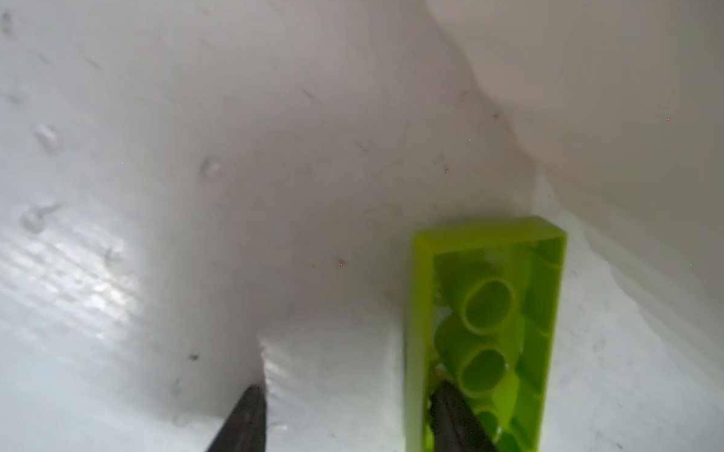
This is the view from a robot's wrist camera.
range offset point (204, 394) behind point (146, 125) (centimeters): 2.5
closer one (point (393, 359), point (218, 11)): point (218, 11)
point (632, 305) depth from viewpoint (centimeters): 12.3
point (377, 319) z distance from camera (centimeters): 10.2
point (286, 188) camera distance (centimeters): 8.4
